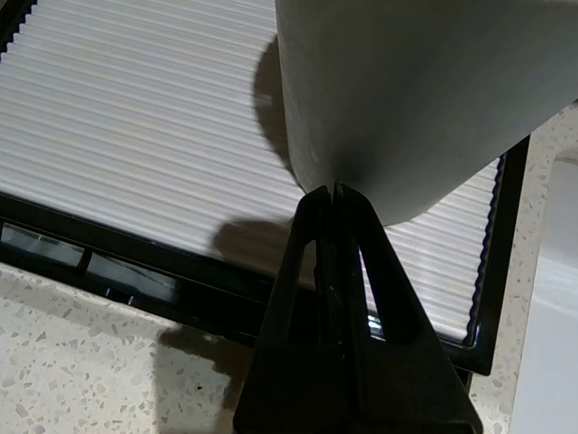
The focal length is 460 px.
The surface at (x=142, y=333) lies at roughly 21.3 centimeters from the camera.
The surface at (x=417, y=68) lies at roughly 7.0 centimeters from the camera.
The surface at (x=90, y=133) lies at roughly 16.7 centimeters from the camera.
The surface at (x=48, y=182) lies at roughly 16.0 centimeters from the camera.
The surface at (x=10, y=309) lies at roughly 21.7 centimeters from the camera.
